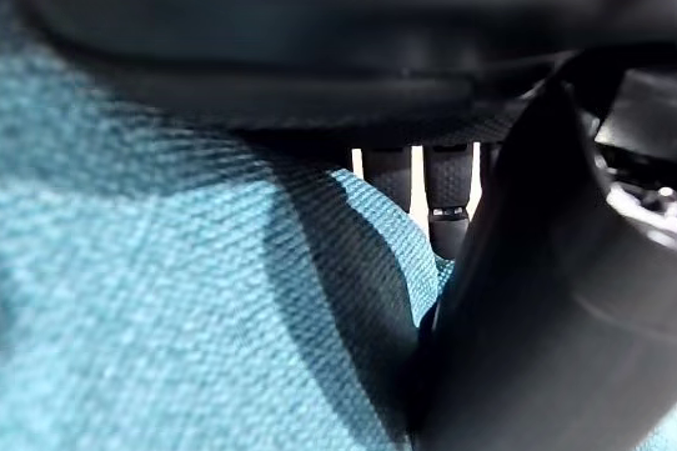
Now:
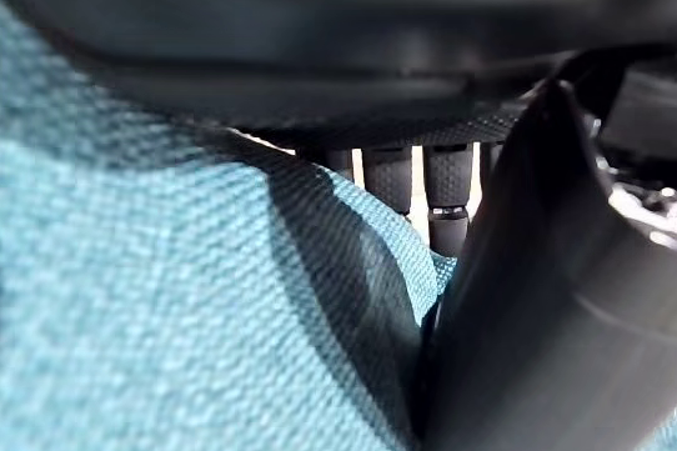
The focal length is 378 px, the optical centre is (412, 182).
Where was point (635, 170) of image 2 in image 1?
on the gripper
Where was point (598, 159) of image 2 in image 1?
on the gripper
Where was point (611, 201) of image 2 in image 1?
on the gripper
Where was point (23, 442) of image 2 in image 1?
on the gripper
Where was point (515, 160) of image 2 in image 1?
on the gripper
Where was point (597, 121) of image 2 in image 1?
on the gripper
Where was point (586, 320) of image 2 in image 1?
on the gripper
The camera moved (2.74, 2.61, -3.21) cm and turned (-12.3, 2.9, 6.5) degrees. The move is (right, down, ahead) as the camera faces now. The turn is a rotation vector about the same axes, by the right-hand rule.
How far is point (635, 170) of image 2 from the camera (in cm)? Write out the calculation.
Match in image 1: it moves with the camera, so can't triangulate
Estimated depth ≈ 6.6 cm
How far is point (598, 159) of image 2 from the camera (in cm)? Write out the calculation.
Match in image 1: it moves with the camera, so can't triangulate
Estimated depth ≈ 5.6 cm
